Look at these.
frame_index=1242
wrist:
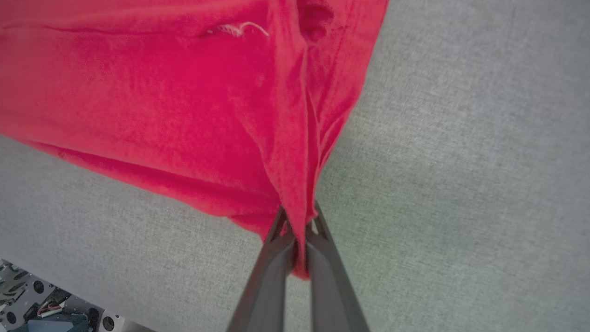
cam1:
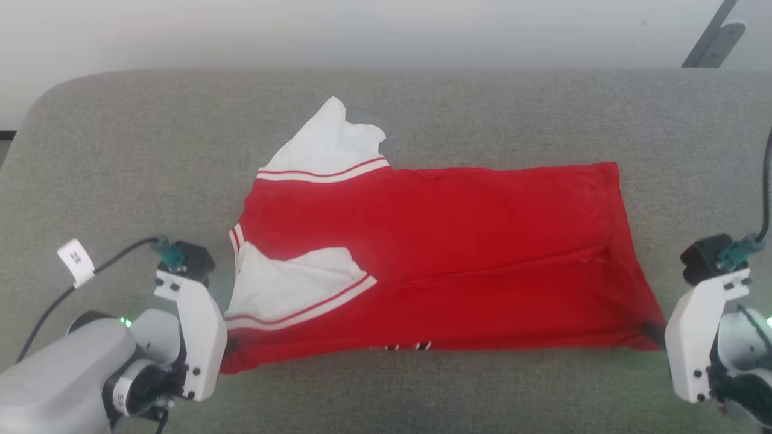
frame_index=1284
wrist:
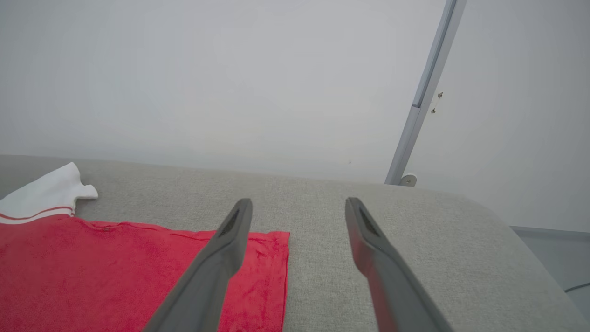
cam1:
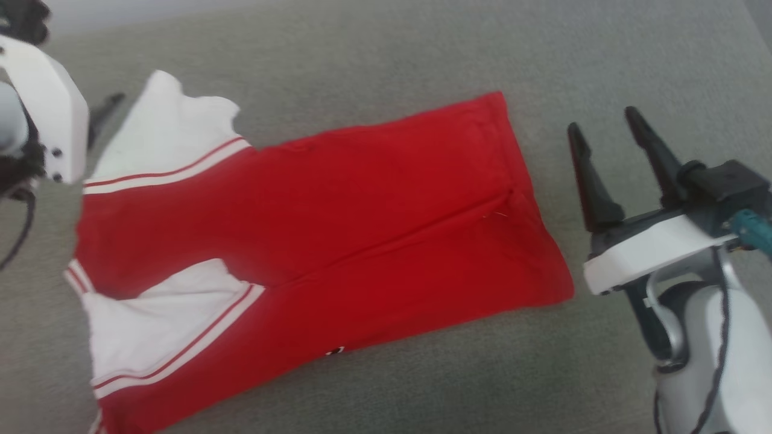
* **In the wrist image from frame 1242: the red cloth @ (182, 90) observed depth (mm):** 130
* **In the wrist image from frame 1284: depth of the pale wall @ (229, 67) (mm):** 473
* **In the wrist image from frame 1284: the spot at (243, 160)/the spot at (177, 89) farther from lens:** spot at (243, 160)
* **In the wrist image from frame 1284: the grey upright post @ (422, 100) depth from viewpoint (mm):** 542
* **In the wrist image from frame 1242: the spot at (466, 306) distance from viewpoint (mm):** 130
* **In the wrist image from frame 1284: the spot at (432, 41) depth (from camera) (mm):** 449
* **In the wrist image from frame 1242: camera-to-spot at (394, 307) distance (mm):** 134
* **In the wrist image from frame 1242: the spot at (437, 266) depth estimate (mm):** 130
